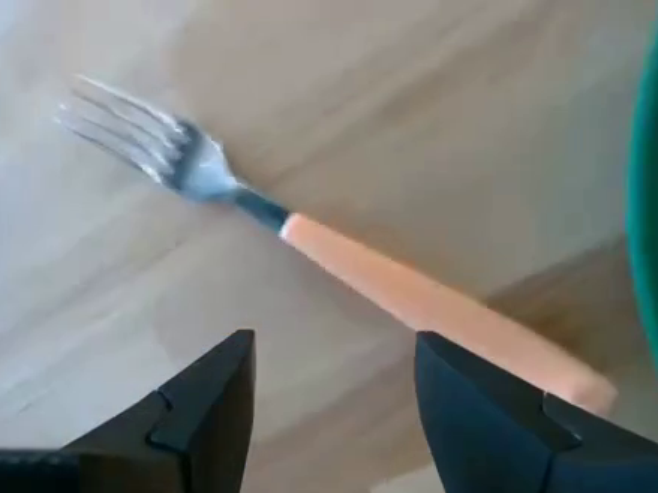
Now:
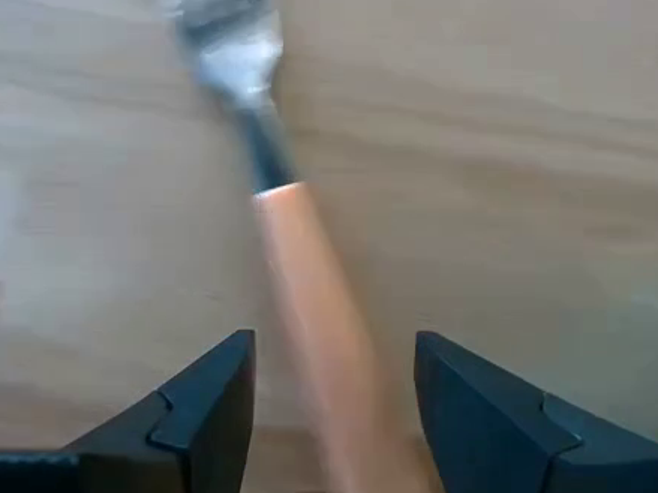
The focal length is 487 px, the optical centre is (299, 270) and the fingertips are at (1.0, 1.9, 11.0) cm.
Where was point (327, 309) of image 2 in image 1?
[375, 269]
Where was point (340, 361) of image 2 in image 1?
[417, 295]
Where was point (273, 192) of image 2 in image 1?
[288, 228]
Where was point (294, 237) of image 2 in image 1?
[321, 243]
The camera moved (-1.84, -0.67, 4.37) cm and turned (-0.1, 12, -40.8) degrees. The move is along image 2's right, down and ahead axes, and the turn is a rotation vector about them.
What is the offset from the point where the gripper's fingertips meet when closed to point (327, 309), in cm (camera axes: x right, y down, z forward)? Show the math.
Match in image 1: (375, 269)
Lens distortion: small
With the camera's turn undone = (375, 269) rotated by (0.1, -12, 40.8) degrees = (263, 283)
Shift in x = 263 - 327 = -64 px
Pixels from centre = 263 - 299 = -36 px
Depth = (focal length · move right - pixels from centre · move ahead) / shift = (487 · (-1.84) - (-36) · 4.37) / (-64) = (-896.08 - (-157.32)) / (-64) = -738.76 / (-64) = 11.5 cm
Right of the camera = (x - centre x) · depth / focal length = (327 - 299) · 11.5 / 487 = 0.7 cm
Down from the camera = (y - centre y) · depth / focal length = (309 - 270) · 11.5 / 487 = 0.9 cm
From the fingertips = (right, down, depth) - fingertips = (0.7, 0.9, 11.5) - (1.0, 1.9, 11.0) = (-0.3, -1.0, 0.5) cm
Would the fingertips close on that exact spot? maybe
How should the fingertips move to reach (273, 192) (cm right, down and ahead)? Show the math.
Match in image 1: (288, 228)
Lens distortion: small
With the camera's turn undone = (288, 228) rotated by (0.1, -12, 40.8) degrees = (224, 194)
Shift in x = 224 - 273 = -49 px
Pixels from centre = 224 - 299 = -75 px
Depth = (focal length · move right - pixels from centre · move ahead) / shift = (487 · (-1.84) - (-75) · 4.37) / (-49) = (-896.08 - (-327.75)) / (-49) = -568.33 / (-49) = 11.6 cm
Right of the camera = (x - centre x) · depth / focal length = (273 - 299) · 11.6 / 487 = -0.6 cm
Down from the camera = (y - centre y) · depth / focal length = (192 - 270) · 11.6 / 487 = -1.9 cm
From the fingertips = (right, down, depth) - fingertips = (-0.6, -1.9, 11.6) - (1.0, 1.9, 11.0) = (-1.6, -3.8, 0.6) cm
Would the fingertips close on that exact spot? no
